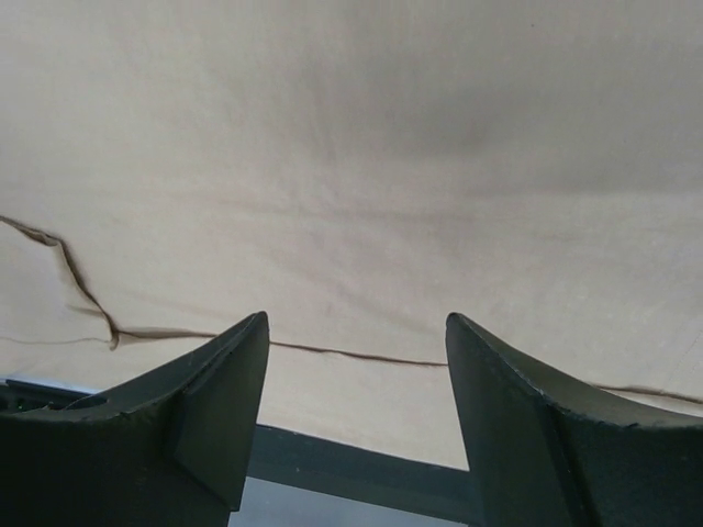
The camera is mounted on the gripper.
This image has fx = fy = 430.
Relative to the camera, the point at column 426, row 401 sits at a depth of 11.7 in.
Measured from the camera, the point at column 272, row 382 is 13.3 in away.
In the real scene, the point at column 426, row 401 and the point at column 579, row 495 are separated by 9.5 in, point to point.
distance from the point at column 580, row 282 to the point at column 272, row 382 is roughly 9.2 in
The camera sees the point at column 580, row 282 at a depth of 7.9 in.
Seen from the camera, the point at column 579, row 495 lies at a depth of 2.5 in.
